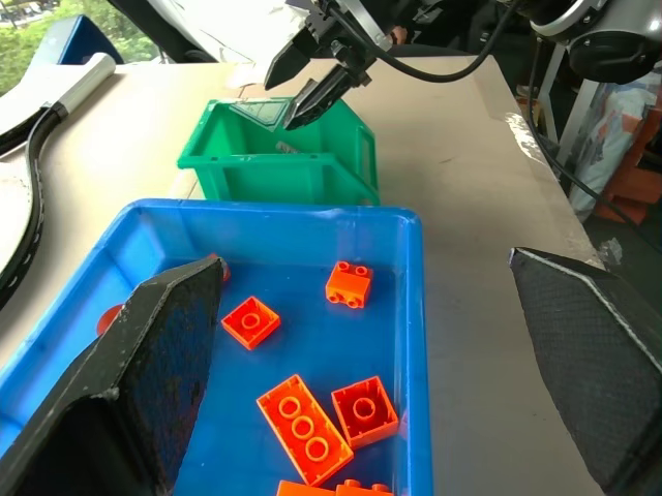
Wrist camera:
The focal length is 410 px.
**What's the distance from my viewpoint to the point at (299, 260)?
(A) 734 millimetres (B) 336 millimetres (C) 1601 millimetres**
B

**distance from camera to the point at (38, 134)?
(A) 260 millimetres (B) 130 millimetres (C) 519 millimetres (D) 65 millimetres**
C

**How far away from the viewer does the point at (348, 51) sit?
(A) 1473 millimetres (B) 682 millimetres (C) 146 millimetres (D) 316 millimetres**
D

